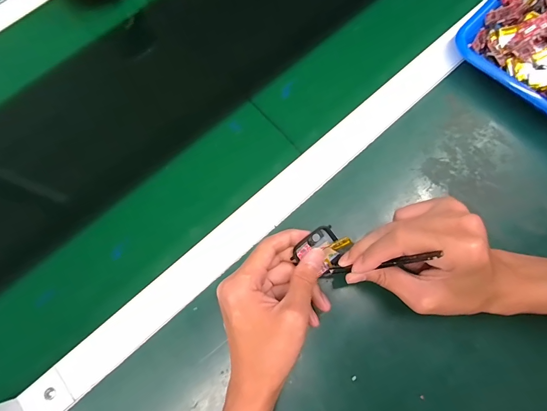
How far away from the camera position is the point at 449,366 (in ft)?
1.000

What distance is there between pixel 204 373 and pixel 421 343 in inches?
8.16

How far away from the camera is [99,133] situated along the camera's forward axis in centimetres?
82.9

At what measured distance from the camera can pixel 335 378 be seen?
30.7 cm

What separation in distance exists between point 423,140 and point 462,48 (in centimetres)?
11.1

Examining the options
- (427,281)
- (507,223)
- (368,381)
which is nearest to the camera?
(427,281)

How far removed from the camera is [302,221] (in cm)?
34.9

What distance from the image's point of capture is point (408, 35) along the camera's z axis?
1.417 ft

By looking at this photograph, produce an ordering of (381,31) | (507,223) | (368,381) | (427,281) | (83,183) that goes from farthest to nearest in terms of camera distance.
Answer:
1. (83,183)
2. (381,31)
3. (507,223)
4. (368,381)
5. (427,281)

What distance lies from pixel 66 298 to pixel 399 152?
0.405m

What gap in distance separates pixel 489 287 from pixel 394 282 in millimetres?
74

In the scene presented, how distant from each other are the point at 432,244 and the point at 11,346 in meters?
0.424

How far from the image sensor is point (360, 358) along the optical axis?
31.2 centimetres

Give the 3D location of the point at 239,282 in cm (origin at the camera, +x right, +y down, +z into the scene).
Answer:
(-2.7, 6.2, 26.7)

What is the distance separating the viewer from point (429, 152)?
364 mm

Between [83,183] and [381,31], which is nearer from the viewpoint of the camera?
[381,31]

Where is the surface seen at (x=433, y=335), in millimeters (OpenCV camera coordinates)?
(155, 125, 314)

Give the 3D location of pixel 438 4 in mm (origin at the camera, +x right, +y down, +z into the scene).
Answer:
(225, -273, 443)

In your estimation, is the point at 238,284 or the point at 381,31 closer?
the point at 238,284

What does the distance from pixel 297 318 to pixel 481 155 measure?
273 millimetres

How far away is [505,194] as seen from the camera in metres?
0.344

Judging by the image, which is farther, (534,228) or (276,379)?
(534,228)

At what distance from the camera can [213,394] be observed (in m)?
0.309
